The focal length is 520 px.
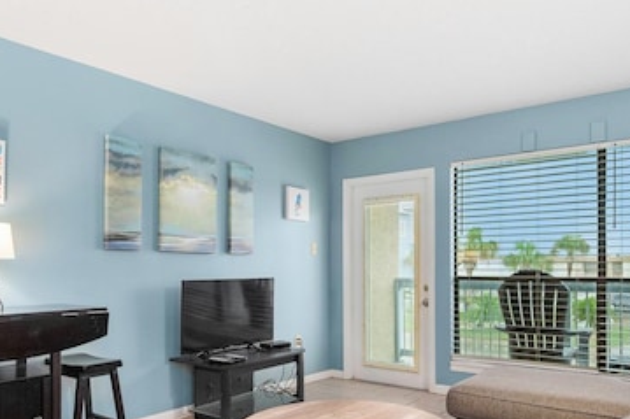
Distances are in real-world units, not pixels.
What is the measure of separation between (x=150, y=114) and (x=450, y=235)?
2534 mm

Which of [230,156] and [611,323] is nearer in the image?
[611,323]

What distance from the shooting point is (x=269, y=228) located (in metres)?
4.56

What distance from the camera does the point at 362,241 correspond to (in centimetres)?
504

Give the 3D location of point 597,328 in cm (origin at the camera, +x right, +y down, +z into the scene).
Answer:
(205, 87, 364)

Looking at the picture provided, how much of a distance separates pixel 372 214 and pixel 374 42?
2.20 metres

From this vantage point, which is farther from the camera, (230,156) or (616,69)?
(230,156)

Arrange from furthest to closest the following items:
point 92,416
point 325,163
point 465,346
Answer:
1. point 325,163
2. point 465,346
3. point 92,416

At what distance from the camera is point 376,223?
4.98 m

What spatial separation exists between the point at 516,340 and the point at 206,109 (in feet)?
9.89

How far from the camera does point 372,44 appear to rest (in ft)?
10.1

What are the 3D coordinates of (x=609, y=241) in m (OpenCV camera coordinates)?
(2.12, 0.23, 3.67)

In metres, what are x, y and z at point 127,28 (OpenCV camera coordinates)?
(-0.98, -0.93, 2.93)

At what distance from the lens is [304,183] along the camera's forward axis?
4.97m

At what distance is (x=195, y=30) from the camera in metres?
2.93

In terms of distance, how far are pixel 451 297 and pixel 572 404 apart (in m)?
2.00

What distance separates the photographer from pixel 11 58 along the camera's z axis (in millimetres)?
3088

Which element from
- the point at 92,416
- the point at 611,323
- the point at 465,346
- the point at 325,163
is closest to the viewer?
the point at 92,416

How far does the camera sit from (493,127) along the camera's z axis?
4281 mm

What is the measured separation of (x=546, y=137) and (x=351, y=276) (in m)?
2.12

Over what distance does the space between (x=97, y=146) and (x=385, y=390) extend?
3.01 meters

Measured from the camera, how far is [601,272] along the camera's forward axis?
368 centimetres
